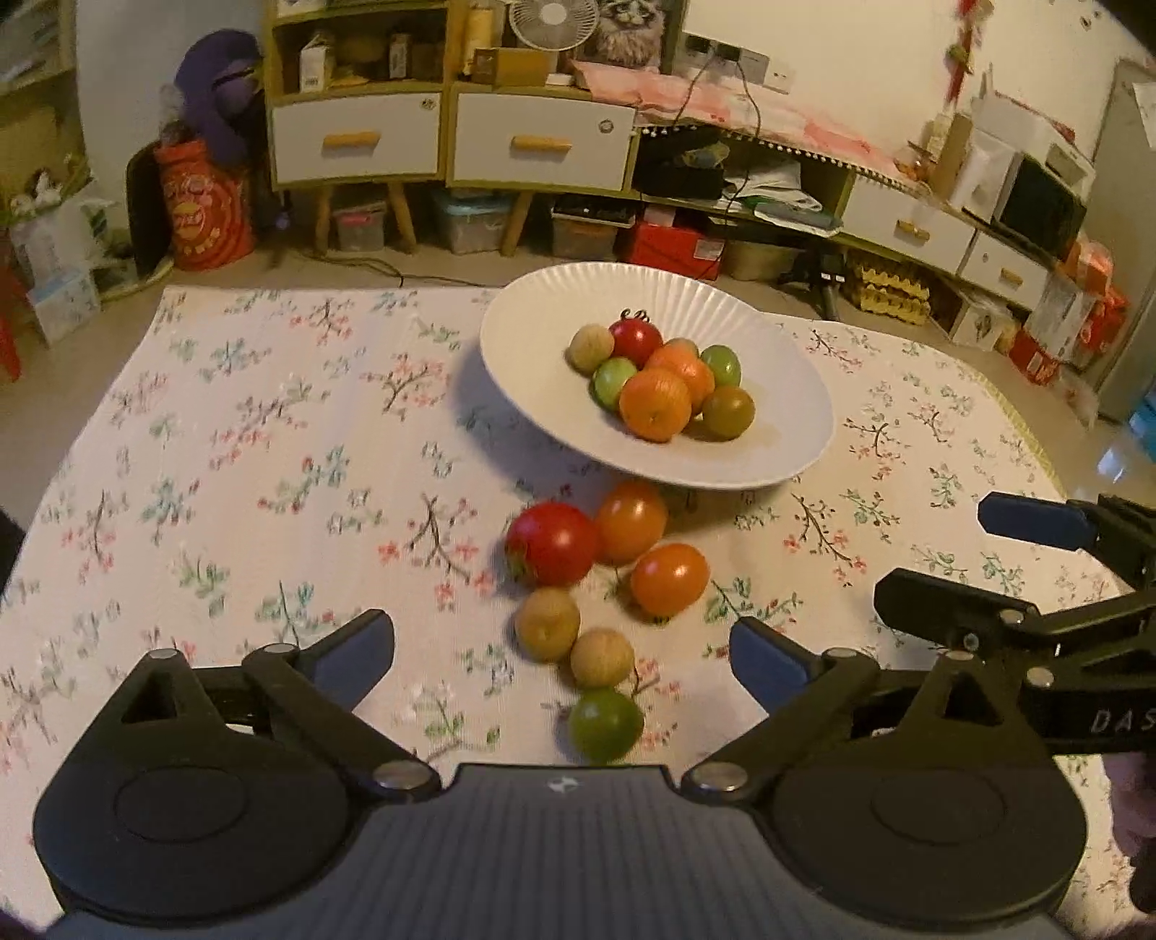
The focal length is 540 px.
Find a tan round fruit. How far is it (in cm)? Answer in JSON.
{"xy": [600, 657], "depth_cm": 19.3}
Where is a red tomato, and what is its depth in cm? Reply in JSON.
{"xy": [551, 543], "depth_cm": 21.4}
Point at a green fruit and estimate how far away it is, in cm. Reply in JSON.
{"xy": [607, 722], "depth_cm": 17.7}
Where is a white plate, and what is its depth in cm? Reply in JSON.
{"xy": [532, 321], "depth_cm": 30.9}
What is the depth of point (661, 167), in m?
0.960
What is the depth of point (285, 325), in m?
0.332
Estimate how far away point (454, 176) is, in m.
0.949
